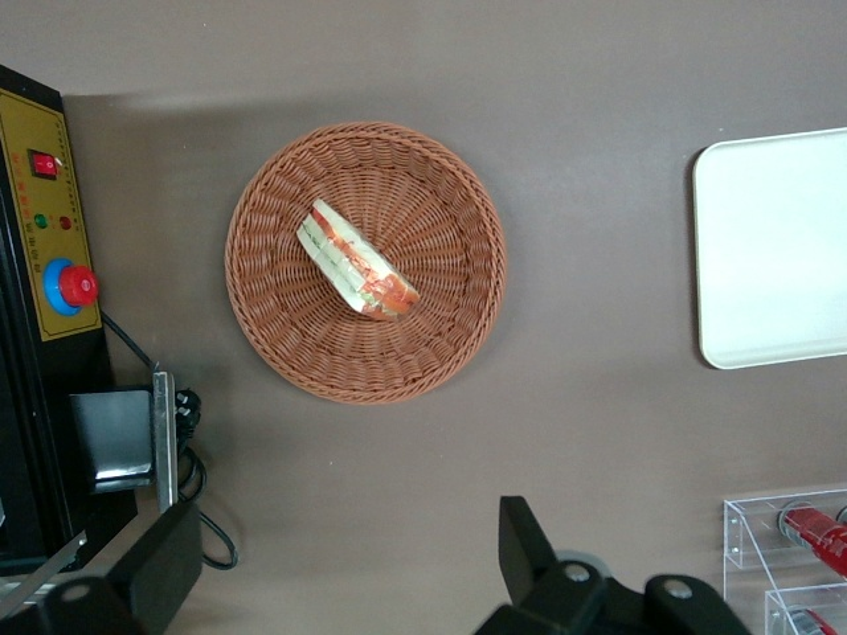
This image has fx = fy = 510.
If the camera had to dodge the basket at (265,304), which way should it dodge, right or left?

right

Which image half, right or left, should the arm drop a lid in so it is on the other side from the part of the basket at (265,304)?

right

